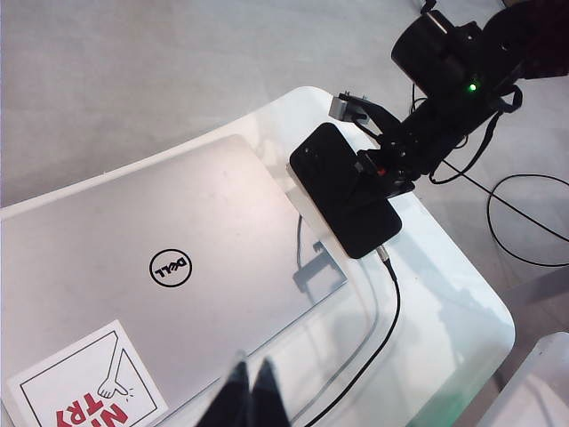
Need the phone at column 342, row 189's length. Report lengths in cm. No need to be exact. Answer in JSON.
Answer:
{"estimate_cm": 16}
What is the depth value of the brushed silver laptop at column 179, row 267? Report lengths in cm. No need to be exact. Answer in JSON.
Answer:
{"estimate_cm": 41}
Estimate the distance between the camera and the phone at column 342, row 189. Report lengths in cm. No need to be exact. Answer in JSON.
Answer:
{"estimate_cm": 50}
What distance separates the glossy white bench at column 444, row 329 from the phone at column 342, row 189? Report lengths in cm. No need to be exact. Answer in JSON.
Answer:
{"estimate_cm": 21}
